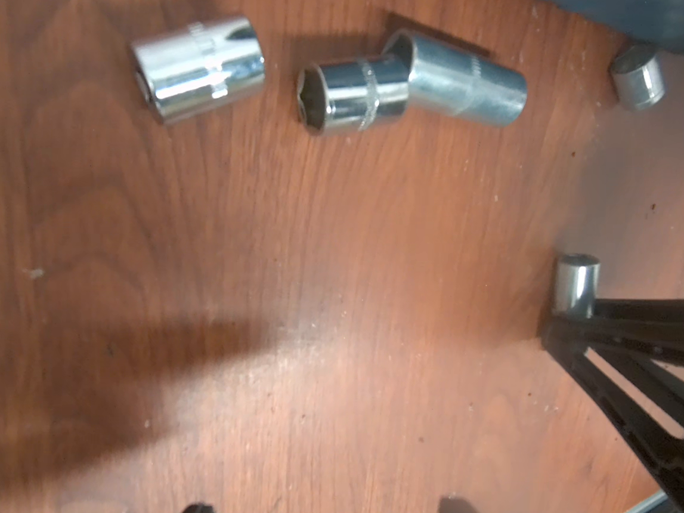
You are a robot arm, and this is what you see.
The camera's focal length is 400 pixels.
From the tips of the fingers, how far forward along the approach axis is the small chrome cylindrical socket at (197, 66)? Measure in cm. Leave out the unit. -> 3.0
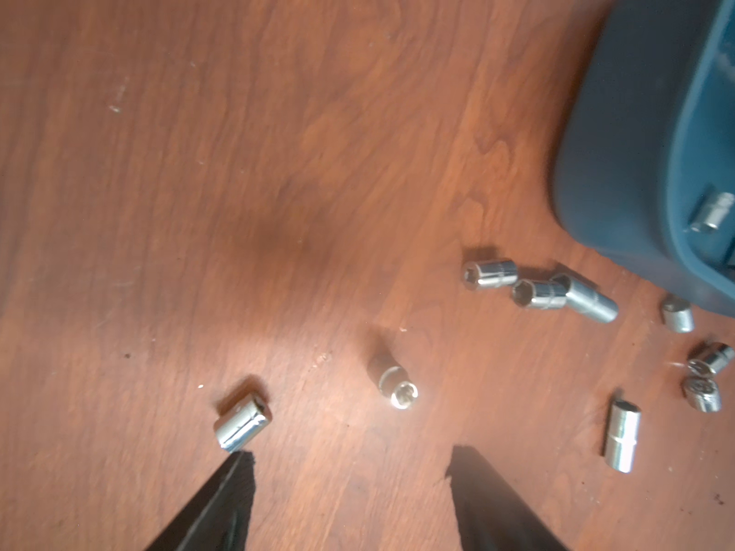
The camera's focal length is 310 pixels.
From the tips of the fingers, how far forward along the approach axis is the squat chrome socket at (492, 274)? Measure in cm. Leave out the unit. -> 8.8
